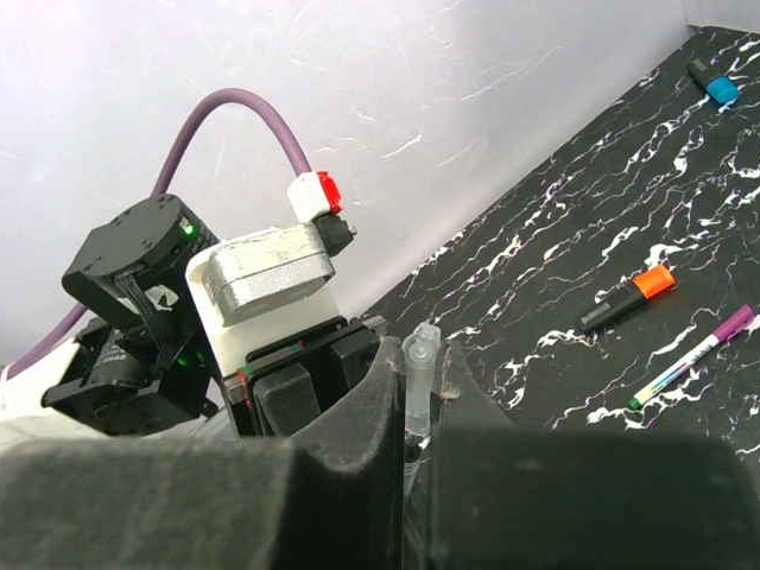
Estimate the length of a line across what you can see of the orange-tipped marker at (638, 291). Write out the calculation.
Physical span ≈ 10.8 cm
Endpoints: (582, 330), (669, 271)
Span in the image = √((669 - 582)² + (330 - 271)²) = 105 px
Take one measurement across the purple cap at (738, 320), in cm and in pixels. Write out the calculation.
Physical span ≈ 3.9 cm
Endpoints: (719, 337), (751, 310)
Span in the image = √((751 - 719)² + (337 - 310)²) = 42 px
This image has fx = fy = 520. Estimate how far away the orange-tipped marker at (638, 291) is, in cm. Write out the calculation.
Distance = focal length × physical span / span in the image = 520 × 10.8 / 105 = 53.5 cm
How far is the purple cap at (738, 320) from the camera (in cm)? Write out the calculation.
Distance = focal length × physical span / span in the image = 520 × 3.9 / 42 = 48.3 cm
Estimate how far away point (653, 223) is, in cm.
58.9
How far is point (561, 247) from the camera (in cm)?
63.5
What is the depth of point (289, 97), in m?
0.588
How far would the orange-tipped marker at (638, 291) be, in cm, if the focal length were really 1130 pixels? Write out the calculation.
Distance = focal length × physical span / span in the image = 1130 × 10.8 / 105 = 116.2 cm
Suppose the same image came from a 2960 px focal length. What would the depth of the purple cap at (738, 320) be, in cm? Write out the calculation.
Distance = focal length × physical span / span in the image = 2960 × 3.9 / 42 = 274.9 cm
